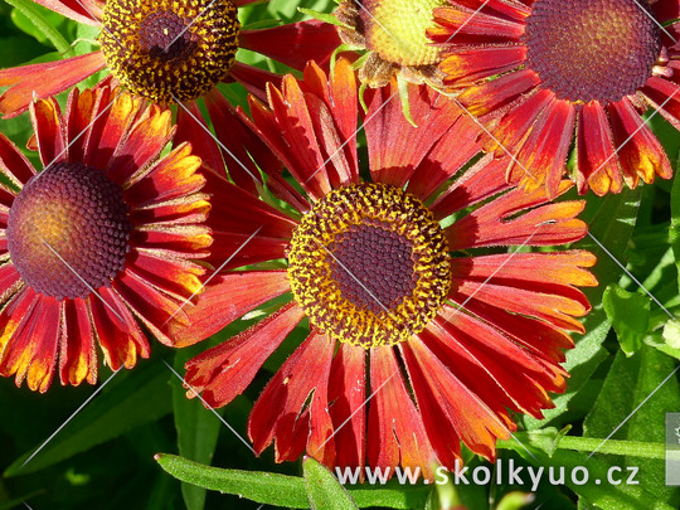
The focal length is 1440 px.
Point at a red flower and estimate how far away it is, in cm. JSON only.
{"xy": [380, 278], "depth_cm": 18.3}
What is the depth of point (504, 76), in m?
0.175
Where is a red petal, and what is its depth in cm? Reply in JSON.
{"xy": [42, 81], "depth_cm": 19.0}
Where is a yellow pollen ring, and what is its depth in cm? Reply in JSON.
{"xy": [369, 265], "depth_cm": 18.3}
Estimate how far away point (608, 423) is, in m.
0.181
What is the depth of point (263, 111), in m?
0.182
